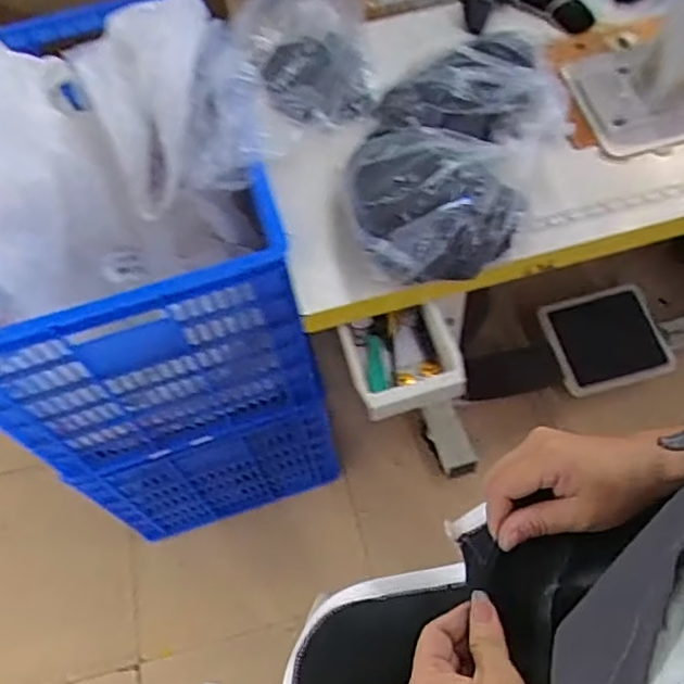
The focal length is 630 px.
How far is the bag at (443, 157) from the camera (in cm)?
77.1
